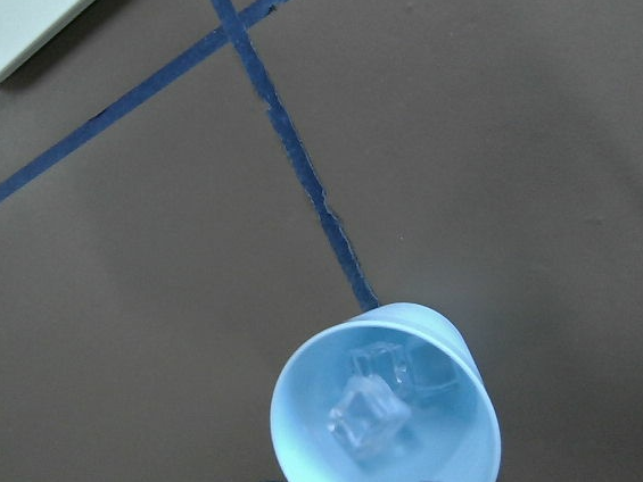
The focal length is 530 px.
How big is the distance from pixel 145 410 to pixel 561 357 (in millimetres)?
225

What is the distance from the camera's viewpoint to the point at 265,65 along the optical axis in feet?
0.866

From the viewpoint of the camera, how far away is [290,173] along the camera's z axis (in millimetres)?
266

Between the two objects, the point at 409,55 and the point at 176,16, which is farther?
the point at 176,16

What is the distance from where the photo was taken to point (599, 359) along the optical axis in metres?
0.233

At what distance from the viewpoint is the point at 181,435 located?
30.1 cm

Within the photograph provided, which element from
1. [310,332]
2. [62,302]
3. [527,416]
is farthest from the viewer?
[62,302]

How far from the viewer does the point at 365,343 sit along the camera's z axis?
24.1 centimetres

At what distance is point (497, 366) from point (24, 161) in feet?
0.955

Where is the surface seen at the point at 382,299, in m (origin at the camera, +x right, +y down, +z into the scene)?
(0.030, 0.029, 0.258)

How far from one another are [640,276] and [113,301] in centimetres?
26.9

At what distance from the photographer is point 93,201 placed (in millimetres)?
303

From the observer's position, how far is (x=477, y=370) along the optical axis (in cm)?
24.6

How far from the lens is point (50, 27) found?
285mm

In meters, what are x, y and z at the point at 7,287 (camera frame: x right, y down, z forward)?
(-0.199, 0.029, 0.329)

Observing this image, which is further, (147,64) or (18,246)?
(18,246)

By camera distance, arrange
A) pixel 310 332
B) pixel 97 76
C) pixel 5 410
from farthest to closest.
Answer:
pixel 5 410
pixel 97 76
pixel 310 332

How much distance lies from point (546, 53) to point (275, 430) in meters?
0.190

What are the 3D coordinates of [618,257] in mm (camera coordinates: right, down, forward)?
(126, 7, 227)

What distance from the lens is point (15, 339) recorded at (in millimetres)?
331

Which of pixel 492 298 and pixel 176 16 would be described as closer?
pixel 492 298

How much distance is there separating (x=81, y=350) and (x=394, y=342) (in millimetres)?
195

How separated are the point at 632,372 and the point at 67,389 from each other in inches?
12.04
